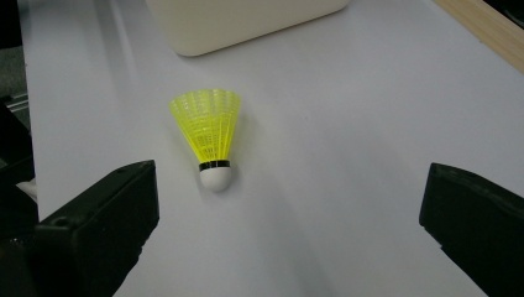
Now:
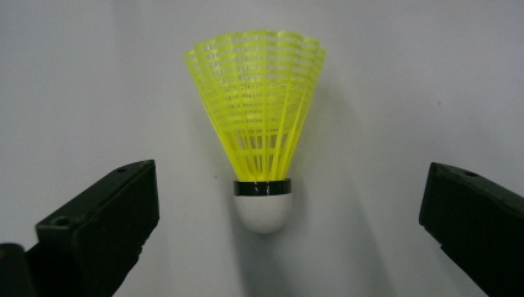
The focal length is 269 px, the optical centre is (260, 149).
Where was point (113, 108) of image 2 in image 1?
[119, 138]
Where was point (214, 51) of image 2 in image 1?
[184, 100]
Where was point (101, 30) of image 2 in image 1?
[106, 92]
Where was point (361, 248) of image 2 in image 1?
[270, 193]
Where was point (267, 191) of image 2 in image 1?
[216, 165]
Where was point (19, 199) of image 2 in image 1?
[61, 198]
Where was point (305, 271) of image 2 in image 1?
[242, 209]
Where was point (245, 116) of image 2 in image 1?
[202, 129]
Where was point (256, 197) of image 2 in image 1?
[210, 169]
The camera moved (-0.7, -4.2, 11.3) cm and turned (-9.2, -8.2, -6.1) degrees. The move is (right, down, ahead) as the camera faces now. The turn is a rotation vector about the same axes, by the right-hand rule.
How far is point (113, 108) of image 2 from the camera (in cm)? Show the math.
Same point in image 1: (119, 138)
Lens distortion: small
Without the rotation = (119, 138) rotated by (9.2, 8.2, 6.1) degrees = (166, 84)
Parallax in x = 166 - 113 = 53 px
Pixels from centre = 166 - 260 = -94 px
Depth = (focal length × move right - pixels from centre × move ahead) / parallax = (269 × (-0.7) - (-94) × 11.3) / 53 = (-188.3 - (-1062.2)) / 53 = 873.9 / 53 = 16.5 cm
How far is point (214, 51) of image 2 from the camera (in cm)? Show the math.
Same point in image 1: (184, 100)
Lens distortion: small
Without the rotation = (184, 100) rotated by (9.2, 8.2, 6.1) degrees = (230, 50)
Parallax in x = 230 - 214 = 16 px
Pixels from centre = 230 - 260 = -30 px
Depth = (focal length × move right - pixels from centre × move ahead) / parallax = (269 × (-0.7) - (-30) × 11.3) / 16 = (-188.3 - (-339)) / 16 = 150.7 / 16 = 9.4 cm
